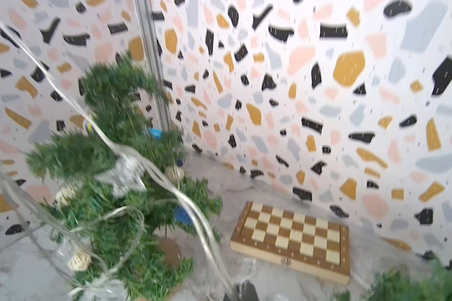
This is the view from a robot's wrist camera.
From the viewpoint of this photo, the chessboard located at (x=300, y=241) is 51.3 cm away.
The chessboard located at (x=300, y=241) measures 12.4 cm across.
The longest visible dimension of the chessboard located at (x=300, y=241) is 23.9 cm.
